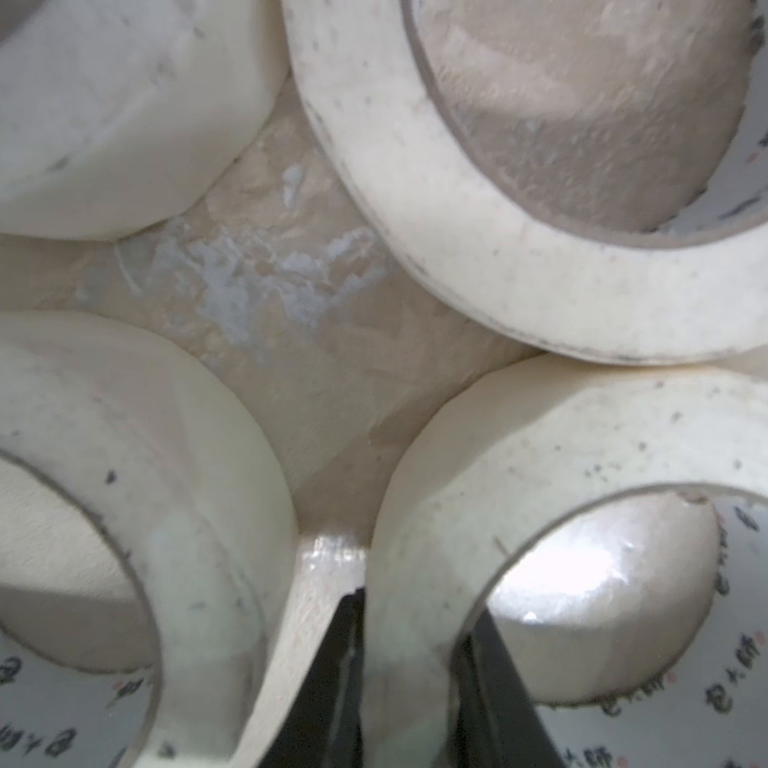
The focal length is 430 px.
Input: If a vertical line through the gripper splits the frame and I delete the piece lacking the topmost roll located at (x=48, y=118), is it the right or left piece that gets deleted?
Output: Right.
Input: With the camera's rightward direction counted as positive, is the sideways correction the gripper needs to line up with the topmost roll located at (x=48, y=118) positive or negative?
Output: Negative.
